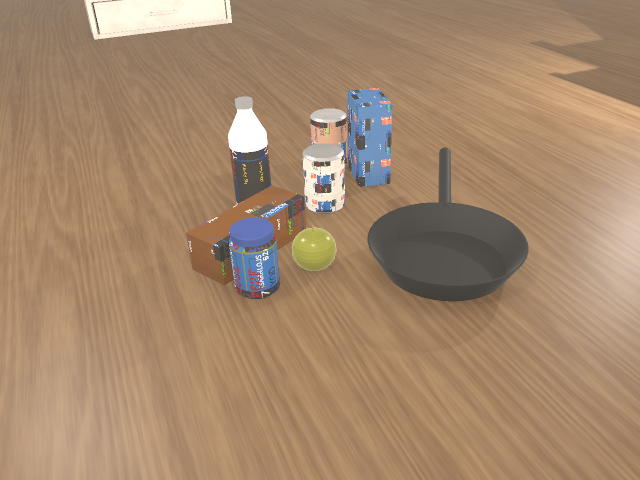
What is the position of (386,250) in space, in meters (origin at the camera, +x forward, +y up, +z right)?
(0.958, -0.017, 0.107)

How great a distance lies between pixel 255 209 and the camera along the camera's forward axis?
0.96 meters

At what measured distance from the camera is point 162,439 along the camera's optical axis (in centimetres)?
65.8

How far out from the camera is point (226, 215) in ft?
3.10

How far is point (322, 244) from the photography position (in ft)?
2.92

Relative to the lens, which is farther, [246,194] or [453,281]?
[246,194]

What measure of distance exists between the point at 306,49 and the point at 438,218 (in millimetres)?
1286

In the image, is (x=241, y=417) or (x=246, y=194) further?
(x=246, y=194)

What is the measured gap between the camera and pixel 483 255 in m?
0.94

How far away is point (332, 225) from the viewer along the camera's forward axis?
41.09 inches

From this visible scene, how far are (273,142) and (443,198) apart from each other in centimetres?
50.7

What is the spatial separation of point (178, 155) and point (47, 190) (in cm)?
28.2

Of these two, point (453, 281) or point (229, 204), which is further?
point (229, 204)

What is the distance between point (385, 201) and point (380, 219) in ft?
0.50

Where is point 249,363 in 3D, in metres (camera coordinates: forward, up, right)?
(0.756, -0.157, -0.090)

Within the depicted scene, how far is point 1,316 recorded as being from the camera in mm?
858

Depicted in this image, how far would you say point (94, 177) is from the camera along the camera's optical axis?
1.25 metres
